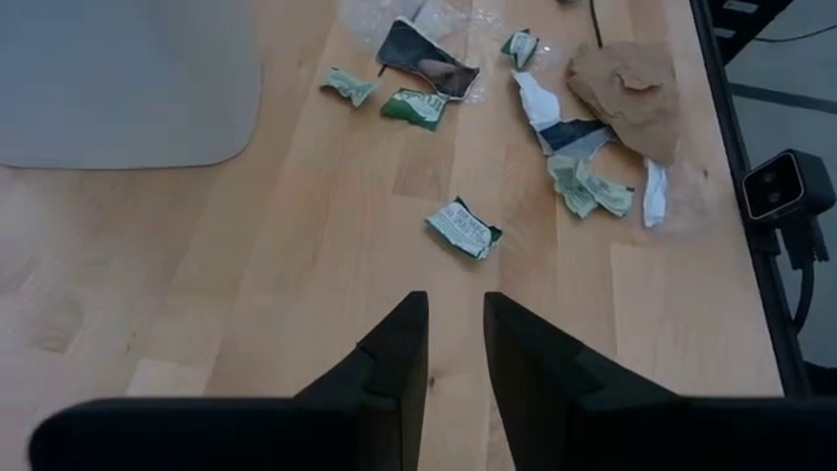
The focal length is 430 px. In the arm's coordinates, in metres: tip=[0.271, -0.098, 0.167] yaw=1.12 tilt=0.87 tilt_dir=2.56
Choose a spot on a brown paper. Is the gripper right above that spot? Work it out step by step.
Brown paper: pixel (620, 73)
Going straight down, the gripper lands at: (396, 405)
Error right in the picture ≈ 0.202 m
Error up in the picture ≈ 0.296 m
Picture right, in the arm's axes = (cos(yaw), sin(yaw)) = (cos(1.12), sin(1.12)) = (0.436, 0.900)
Picture up, in the arm's axes = (-sin(yaw), cos(yaw)) = (-0.900, 0.436)
Move = error right * picture right + error up * picture up = 0.202 * (0.436, 0.900) + 0.296 * (-0.900, 0.436) = (-0.178, 0.311) m
New position = tip + move = (0.271, -0.098) + (-0.178, 0.311) = (0.093, 0.213) m
Length of the move = sqrt((-0.178)^2 + 0.311^2) = 0.358 m
Lined up (within 0.02 m)? 0.358 >= 0.02, so no
